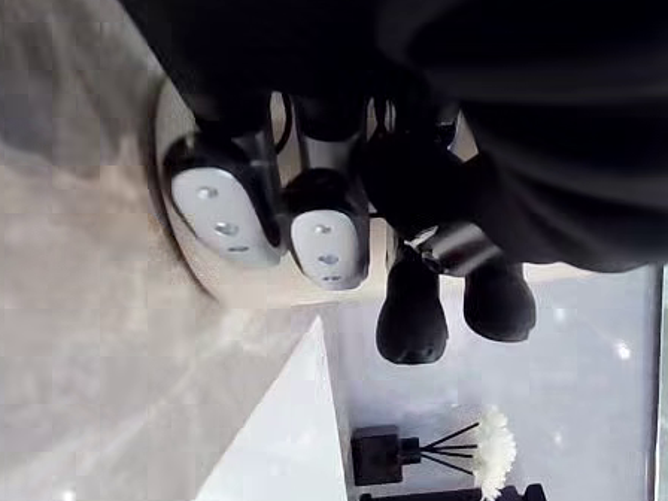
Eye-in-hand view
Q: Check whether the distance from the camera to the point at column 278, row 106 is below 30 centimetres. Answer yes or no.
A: Yes
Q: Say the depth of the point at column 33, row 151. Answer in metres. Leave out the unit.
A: 0.08
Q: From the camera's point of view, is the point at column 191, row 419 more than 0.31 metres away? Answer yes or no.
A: No
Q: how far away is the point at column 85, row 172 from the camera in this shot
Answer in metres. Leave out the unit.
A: 0.10
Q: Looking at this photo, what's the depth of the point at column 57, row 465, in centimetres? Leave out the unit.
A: 8
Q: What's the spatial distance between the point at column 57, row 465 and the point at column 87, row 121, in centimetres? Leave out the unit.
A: 6
